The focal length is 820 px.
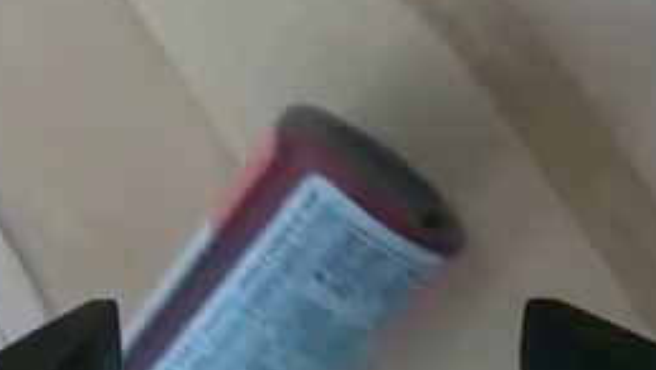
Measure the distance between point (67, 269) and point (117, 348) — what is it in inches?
2.81

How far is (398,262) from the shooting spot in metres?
0.117

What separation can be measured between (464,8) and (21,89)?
88 mm

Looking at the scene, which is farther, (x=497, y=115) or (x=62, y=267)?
(x=62, y=267)

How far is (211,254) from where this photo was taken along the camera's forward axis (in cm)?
12.0

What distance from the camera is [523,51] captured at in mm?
135

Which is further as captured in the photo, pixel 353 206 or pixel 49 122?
pixel 49 122

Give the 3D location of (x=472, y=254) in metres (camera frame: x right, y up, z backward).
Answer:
(0.024, -0.012, -0.142)

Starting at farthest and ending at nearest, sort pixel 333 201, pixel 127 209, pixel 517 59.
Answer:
pixel 127 209
pixel 517 59
pixel 333 201

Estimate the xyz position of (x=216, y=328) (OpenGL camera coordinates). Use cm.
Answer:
(-1.7, -2.1, -12.0)

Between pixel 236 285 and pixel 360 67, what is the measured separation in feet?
0.153

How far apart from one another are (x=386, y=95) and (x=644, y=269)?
50 millimetres

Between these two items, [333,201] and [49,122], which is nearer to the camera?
[333,201]

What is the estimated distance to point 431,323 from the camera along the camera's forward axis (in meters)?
0.146

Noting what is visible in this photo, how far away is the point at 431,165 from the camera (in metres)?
0.142

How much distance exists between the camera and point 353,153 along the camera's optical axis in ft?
0.403

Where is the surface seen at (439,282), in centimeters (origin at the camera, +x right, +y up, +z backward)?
(1.9, -1.7, -14.4)

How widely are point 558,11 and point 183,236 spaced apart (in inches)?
3.06

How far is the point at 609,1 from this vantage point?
0.131 metres

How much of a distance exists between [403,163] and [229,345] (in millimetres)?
45

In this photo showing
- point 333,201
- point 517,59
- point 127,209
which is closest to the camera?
point 333,201

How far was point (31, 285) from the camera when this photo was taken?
168mm

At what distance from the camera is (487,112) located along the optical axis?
0.138 m
